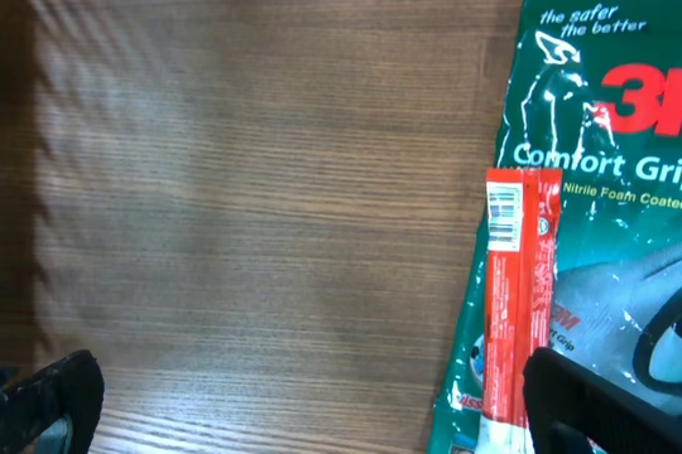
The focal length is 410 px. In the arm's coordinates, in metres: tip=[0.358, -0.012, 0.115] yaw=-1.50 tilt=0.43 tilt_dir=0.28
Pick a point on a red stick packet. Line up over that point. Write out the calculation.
Red stick packet: pixel (523, 189)
Spot straight below the gripper: (335, 283)
Error right in the image: about 0.088 m
Error up in the image: about 0.049 m
Image right, in the arm's axes = (cos(yaw), sin(yaw)) = (cos(-1.50), sin(-1.50)) = (0.071, -0.997)
Image up, in the arm's axes = (-sin(yaw), cos(yaw)) = (0.997, 0.071)
Move = error right * image right + error up * image up = 0.088 * (0.071, -0.997) + 0.049 * (0.997, 0.071) = (0.055, -0.084) m
Goal = tip + move = (0.358, -0.012) + (0.055, -0.084) = (0.413, -0.096) m
Length of the move = sqrt(0.055^2 + (-0.084)^2) = 0.100 m
Lined up already (within 0.02 m)? 0.100 >= 0.02, so no
